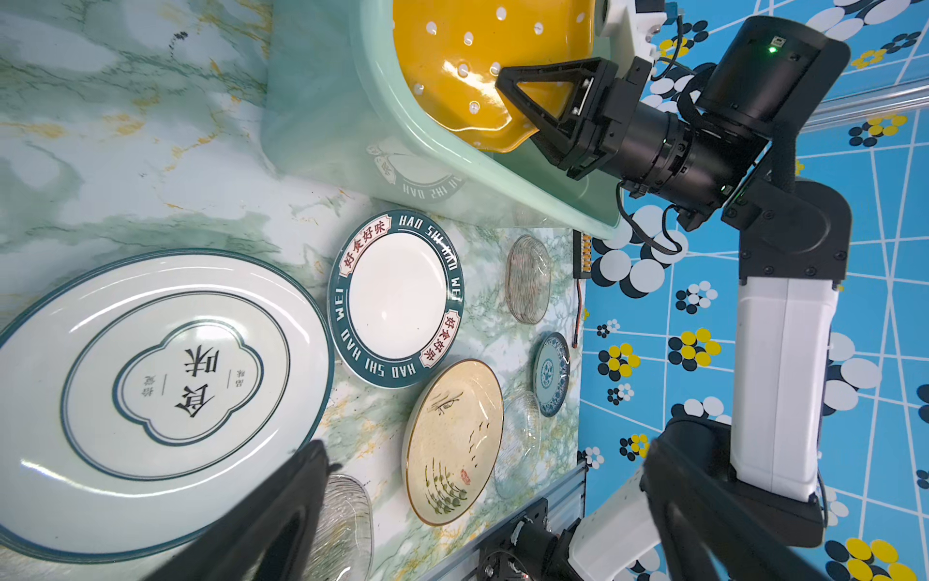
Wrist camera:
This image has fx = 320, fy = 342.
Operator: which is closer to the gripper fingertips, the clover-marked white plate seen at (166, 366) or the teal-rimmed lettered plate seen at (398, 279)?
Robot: clover-marked white plate
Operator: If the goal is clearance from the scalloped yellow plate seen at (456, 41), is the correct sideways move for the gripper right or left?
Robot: right
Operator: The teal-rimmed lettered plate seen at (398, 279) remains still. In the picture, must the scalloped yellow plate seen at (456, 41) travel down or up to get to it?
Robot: down
